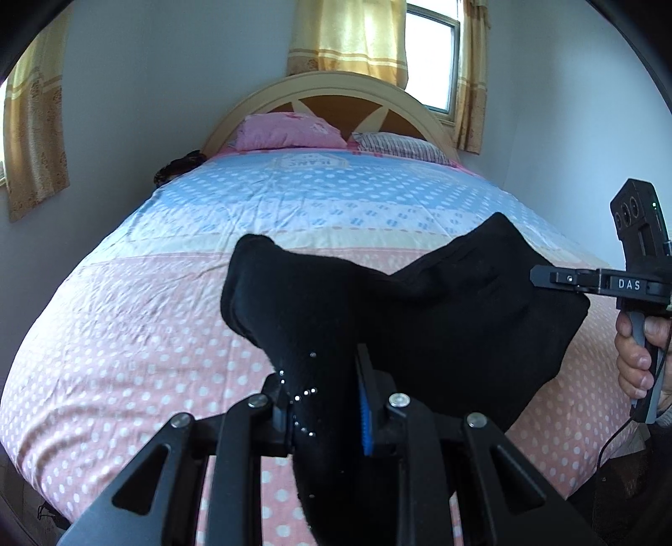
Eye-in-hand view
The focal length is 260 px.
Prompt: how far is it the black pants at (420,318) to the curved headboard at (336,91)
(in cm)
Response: 181.2 centimeters.

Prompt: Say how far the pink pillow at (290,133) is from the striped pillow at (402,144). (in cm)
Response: 70.2 centimeters.

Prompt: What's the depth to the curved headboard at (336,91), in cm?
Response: 137.7 centimeters.

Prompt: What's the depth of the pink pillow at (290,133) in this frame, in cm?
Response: 119.1 centimeters.

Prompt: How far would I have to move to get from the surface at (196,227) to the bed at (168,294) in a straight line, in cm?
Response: 21.0 centimeters.

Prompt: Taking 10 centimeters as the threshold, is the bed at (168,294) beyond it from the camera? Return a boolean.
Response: True

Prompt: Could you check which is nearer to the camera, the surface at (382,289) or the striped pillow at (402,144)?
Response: The surface at (382,289).

